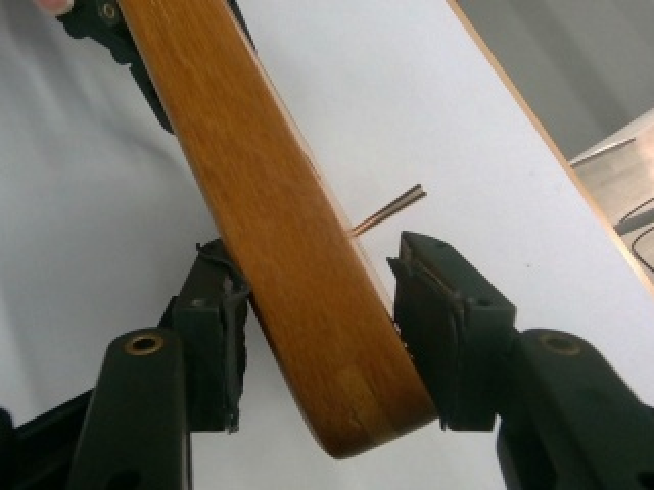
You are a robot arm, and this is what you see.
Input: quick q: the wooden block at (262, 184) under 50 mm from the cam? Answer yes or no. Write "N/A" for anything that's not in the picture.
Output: no
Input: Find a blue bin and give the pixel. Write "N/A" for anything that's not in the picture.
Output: N/A
